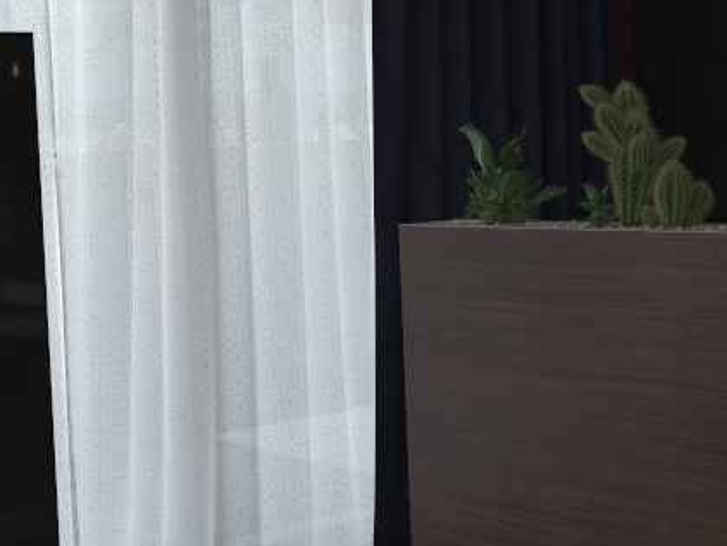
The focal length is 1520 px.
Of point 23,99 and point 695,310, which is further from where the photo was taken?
point 695,310

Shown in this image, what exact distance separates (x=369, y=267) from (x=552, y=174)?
2.31ft

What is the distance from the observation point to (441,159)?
13.3 ft

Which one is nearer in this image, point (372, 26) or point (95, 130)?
point (95, 130)

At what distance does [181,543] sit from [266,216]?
2.71 ft

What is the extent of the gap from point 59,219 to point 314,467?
1.01m

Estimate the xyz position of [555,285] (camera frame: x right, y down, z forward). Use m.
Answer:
(0.34, 0.02, 2.78)

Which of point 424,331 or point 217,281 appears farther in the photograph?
point 217,281

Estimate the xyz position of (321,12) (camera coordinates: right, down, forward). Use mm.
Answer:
(-107, -657, 3836)

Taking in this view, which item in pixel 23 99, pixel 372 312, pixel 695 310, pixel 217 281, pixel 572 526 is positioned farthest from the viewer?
pixel 372 312

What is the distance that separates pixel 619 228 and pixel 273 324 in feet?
4.30

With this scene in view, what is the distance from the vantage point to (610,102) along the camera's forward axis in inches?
109

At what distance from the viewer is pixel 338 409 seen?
3.93 m

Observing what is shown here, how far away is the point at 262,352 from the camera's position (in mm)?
3818

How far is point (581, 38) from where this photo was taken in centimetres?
447

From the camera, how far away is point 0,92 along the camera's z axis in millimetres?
1795

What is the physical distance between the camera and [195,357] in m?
3.62

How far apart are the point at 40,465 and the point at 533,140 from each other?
2.63 meters

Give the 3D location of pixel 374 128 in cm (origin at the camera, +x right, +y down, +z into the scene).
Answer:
(3, -37, 392)

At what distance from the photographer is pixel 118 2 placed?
134 inches

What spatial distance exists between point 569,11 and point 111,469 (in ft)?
6.24

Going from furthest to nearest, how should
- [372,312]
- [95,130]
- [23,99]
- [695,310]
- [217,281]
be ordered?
[372,312] > [217,281] > [95,130] > [695,310] > [23,99]

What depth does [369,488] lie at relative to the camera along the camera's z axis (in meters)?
4.03
